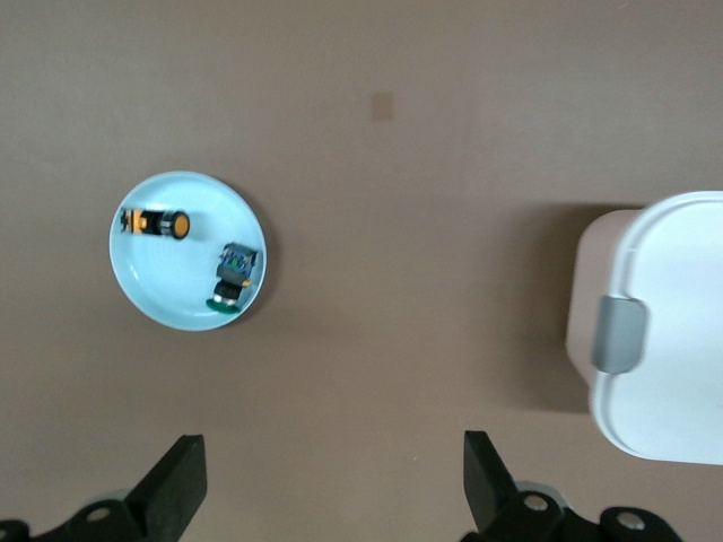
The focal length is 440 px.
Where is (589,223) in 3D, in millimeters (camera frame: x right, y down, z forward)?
(252, -60, 491)

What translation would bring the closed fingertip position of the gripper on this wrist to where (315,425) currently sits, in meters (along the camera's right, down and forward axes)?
(-0.053, 0.130, 0.398)

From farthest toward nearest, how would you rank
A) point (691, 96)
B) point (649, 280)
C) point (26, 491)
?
point (26, 491) → point (691, 96) → point (649, 280)

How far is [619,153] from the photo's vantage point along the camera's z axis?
1.551ft

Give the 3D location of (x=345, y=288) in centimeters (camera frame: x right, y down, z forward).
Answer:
(-2.4, 1.5, 52.2)

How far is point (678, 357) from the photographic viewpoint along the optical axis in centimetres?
36.1

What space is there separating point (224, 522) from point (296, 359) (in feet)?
0.880

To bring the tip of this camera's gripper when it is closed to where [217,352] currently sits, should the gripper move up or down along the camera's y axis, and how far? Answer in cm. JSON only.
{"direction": "down", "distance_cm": 3.4}

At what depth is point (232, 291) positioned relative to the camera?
502 millimetres

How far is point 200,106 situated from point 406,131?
231mm

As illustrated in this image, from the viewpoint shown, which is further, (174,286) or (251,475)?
(251,475)

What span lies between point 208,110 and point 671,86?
498 mm

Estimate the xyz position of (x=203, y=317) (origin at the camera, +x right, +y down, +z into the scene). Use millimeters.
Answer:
(-196, 51, 530)

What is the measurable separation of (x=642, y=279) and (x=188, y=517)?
358 millimetres

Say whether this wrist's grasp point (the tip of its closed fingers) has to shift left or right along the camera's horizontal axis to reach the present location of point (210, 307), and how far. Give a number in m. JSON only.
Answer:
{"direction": "left", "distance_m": 0.168}

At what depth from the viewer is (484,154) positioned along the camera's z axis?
480mm

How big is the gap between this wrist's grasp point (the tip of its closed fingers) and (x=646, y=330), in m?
0.310

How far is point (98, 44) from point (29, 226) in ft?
0.755

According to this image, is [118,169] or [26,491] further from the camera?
[26,491]

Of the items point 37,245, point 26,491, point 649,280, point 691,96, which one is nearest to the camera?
point 649,280

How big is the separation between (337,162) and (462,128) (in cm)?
14.2

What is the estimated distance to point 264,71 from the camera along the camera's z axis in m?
0.474

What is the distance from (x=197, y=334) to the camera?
21.44 inches

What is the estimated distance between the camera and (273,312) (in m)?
0.533

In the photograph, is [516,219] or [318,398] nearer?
[516,219]

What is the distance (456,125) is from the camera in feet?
1.560

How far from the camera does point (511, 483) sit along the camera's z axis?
116 millimetres
